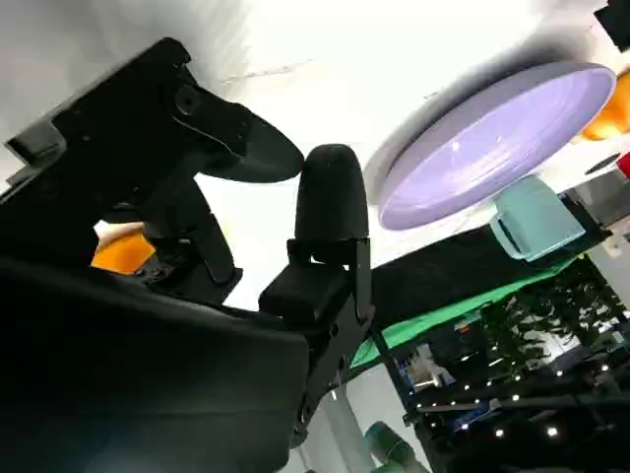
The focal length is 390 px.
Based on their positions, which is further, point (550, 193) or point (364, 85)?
point (550, 193)

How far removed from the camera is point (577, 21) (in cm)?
22.3

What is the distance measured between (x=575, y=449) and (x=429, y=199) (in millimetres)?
5100

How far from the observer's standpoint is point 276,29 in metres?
0.160

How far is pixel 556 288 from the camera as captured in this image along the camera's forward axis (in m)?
3.922

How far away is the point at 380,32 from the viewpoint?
18.0cm

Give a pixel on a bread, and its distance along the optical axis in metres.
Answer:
[122, 252], 0.225 metres

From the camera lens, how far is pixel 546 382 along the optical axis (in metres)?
4.284

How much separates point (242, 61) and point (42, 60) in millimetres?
73

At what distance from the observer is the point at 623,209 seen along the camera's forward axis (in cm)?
188.2

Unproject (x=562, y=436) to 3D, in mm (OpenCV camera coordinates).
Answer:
(2704, 2148, 4174)

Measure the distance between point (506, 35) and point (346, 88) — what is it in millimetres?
96

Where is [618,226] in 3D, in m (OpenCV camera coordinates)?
(1.489, -0.068, 1.873)

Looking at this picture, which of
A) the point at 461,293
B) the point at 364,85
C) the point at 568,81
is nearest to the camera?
the point at 364,85

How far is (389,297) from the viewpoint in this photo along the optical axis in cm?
90.2

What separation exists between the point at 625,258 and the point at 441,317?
1.873m

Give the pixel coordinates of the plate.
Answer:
[503, 139]

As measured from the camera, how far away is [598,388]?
407.7 cm
